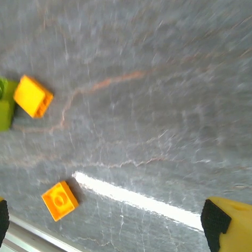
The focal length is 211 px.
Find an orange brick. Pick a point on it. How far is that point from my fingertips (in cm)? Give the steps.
Where the fingertips would meet: at (104, 206), depth ≈ 9.3 cm
Orange brick: at (33, 96), depth ≈ 23.4 cm
Forward = object depth - fingertip depth = 23.4 - 9.3 = 14.1 cm
Right of the fingertips ≈ -7.9 cm
Down from the fingertips ≈ -7.0 cm
Straight-line distance = √(forward² + right² + down²) = √(14.1² + (-7.9)² + (-7.0)²) = 17.6 cm
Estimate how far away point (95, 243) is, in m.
0.22
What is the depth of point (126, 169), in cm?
20.8
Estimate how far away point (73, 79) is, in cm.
23.1
